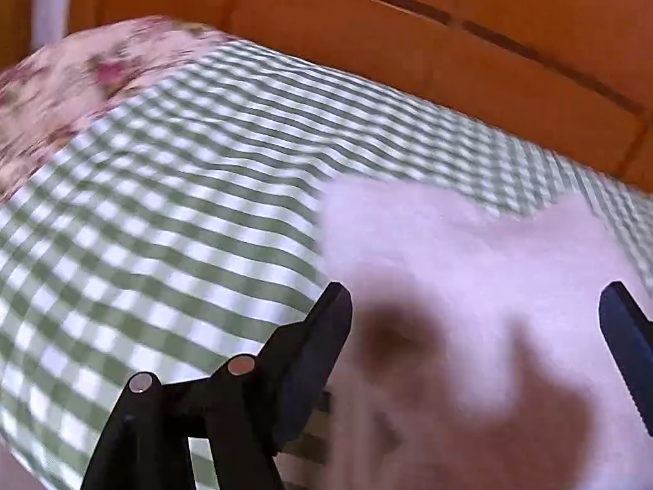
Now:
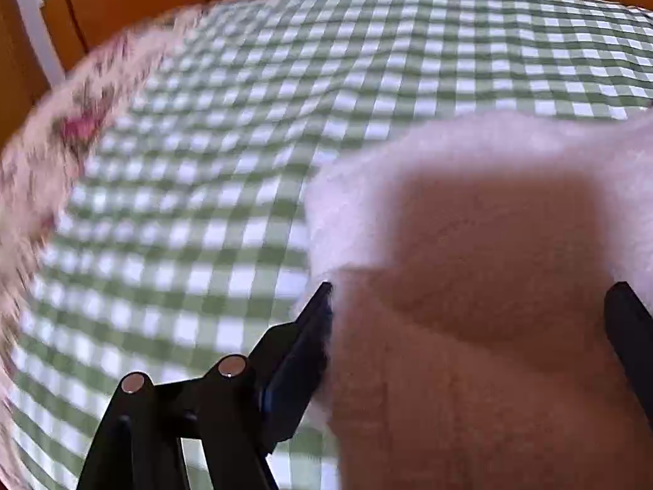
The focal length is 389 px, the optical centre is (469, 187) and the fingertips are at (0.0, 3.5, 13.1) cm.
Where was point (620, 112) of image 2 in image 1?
[518, 219]
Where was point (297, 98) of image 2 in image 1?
[297, 139]
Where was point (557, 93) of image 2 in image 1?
[476, 197]
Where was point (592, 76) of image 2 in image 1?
[504, 192]
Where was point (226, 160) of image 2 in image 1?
[240, 158]
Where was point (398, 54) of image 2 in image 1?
[372, 137]
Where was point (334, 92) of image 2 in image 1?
[325, 145]
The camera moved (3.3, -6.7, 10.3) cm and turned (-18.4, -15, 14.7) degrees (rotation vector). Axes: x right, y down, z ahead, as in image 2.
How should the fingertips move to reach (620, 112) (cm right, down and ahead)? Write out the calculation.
In image 1: (518, 219)
Lens distortion: too large to triangulate
Estimated depth ≈ 28.4 cm
Right of the camera ≈ 11.8 cm
Down from the camera ≈ -5.8 cm
From the fingertips = (right, down, depth) − fingertips = (11.8, -5.8, 28.4) − (0.0, 3.5, 13.1) = (11.8, -9.3, 15.3) cm
Between the fingers? no
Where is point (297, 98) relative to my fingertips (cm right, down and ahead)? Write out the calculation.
In image 1: (297, 139)
Lens distortion: significant, but it mostly cancels in the depth
Without the rotation = (297, 139) rotated by (18.4, 15, -14.7) degrees = (378, 47)
Disparity in x = 378 − 297 = 81 px
Pixels from centre = 378 − 469 = -91 px
Depth = (focal length × move right − pixels from centre × move ahead) ÷ disparity = (389 × 3.3 − (-91) × 10.3) ÷ 81 = (1283.7 − (-937.3)) ÷ 81 = 2221 ÷ 81 = 27.4 cm
Right of the camera ≈ -13.3 cm
Down from the camera ≈ -6.9 cm
From the fingertips = (right, down, depth) − fingertips = (-13.3, -6.9, 27.4) − (0.0, 3.5, 13.1) = (-13.3, -10.4, 14.3) cm
Between the fingers? no
